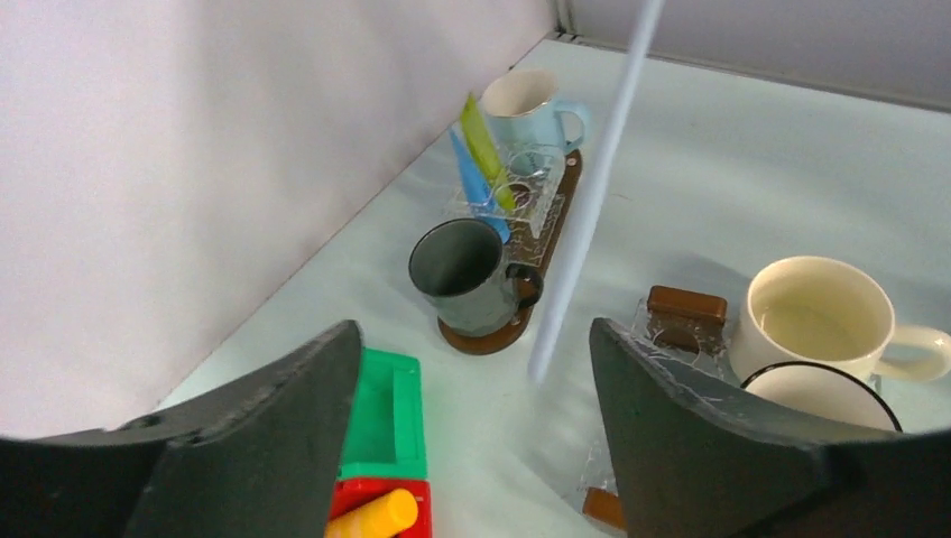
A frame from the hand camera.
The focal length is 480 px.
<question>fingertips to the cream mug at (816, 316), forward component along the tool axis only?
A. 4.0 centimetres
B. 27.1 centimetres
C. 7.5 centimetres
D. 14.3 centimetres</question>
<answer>D. 14.3 centimetres</answer>
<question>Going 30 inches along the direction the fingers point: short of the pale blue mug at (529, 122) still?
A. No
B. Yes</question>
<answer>A. No</answer>
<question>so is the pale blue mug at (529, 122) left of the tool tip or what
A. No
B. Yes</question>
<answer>A. No</answer>
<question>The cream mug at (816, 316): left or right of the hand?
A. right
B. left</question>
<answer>A. right</answer>
